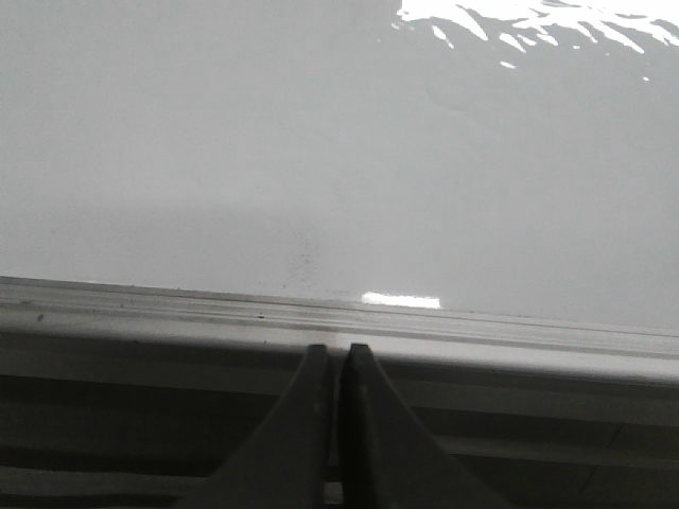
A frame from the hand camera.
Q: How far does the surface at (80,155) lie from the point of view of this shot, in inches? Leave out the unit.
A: 8.0
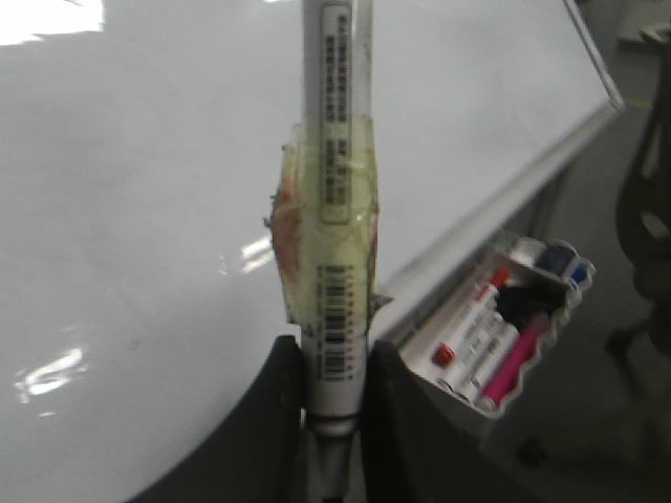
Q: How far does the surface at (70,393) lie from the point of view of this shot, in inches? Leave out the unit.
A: 6.0
